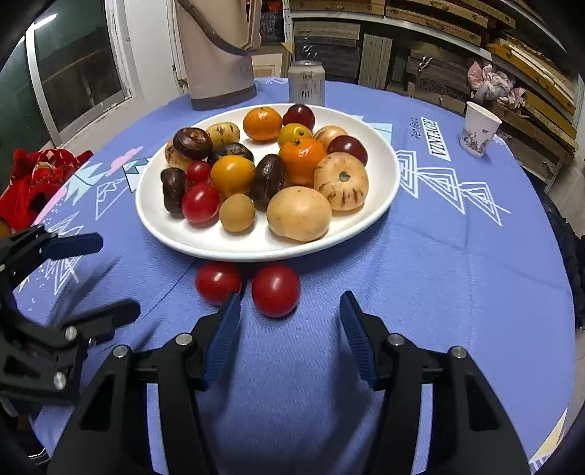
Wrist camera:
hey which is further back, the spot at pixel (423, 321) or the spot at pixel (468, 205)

The spot at pixel (468, 205) is farther.

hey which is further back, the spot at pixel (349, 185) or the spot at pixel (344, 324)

The spot at pixel (349, 185) is farther.

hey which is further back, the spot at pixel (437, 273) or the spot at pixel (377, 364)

The spot at pixel (437, 273) is farther.

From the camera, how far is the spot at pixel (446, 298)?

About 136 millimetres.

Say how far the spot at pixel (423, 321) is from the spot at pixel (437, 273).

Straight line: 44 millimetres.

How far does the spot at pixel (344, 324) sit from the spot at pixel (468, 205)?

I get 214 millimetres.

